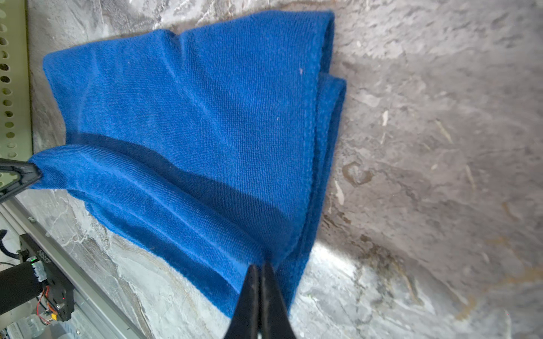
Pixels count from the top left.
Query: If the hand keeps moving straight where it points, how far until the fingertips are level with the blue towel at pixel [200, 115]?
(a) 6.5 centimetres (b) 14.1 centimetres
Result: (a) 6.5 centimetres
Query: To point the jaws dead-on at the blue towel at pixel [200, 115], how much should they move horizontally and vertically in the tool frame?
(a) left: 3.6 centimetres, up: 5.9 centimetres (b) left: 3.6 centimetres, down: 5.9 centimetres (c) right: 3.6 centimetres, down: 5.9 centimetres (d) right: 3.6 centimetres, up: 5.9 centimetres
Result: (a) left: 3.6 centimetres, up: 5.9 centimetres
